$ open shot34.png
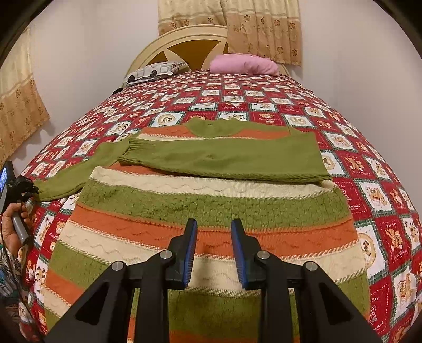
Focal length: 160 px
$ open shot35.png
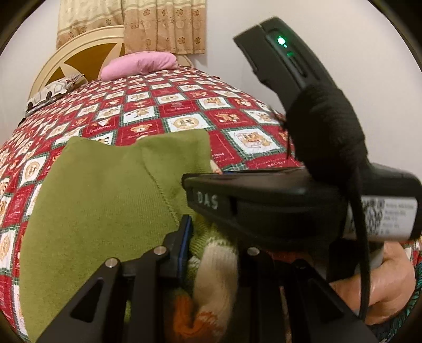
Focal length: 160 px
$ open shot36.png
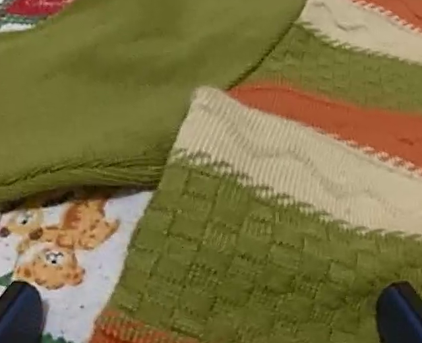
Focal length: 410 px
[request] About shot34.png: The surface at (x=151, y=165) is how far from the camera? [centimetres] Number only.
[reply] 25.8
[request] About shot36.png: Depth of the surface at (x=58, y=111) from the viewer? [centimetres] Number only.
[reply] 16.0
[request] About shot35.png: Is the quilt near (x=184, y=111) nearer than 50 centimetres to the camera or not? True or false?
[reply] true
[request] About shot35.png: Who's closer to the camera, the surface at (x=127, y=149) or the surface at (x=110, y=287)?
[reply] surface at (x=110, y=287)
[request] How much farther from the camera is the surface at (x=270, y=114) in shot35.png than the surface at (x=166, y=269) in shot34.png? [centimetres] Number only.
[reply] 34.0
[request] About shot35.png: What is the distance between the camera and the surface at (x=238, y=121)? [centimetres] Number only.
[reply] 32.6
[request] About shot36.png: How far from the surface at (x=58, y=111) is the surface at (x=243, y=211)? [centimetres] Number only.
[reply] 9.5
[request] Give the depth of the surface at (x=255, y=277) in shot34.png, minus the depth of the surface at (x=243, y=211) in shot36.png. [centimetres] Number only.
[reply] -5.2
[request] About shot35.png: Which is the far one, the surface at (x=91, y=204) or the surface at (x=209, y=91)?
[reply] surface at (x=209, y=91)
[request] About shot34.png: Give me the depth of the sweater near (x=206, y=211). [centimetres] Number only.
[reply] 19.4
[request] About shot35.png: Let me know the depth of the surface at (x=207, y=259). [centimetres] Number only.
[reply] 7.7
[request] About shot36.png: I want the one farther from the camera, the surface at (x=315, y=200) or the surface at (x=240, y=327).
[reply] surface at (x=315, y=200)
